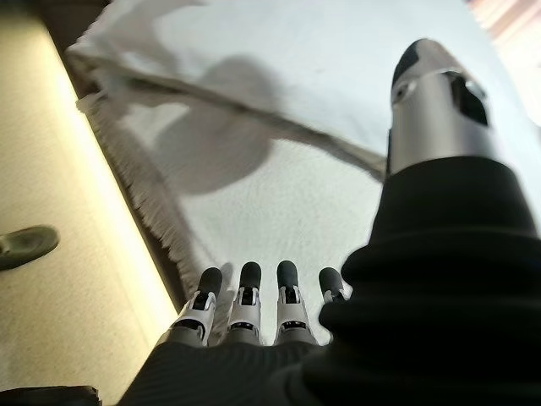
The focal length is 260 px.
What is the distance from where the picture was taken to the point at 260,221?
0.315m

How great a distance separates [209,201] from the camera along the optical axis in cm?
33.6

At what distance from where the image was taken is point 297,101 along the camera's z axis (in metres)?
0.322

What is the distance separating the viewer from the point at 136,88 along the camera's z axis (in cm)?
40.5

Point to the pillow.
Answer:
[296,59]

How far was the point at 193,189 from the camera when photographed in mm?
345

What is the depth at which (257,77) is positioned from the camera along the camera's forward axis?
1.080 ft

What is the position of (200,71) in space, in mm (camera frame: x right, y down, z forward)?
(-93, -182, 349)

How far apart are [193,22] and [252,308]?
37.9 cm

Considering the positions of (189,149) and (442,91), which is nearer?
(442,91)

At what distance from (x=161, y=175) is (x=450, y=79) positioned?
35.3cm

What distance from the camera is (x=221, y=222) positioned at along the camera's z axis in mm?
326

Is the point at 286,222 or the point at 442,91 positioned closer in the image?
the point at 442,91

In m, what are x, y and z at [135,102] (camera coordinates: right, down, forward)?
(-0.208, -0.161, 0.402)

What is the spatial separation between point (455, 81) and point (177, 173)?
1.112ft

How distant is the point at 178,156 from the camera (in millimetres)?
361
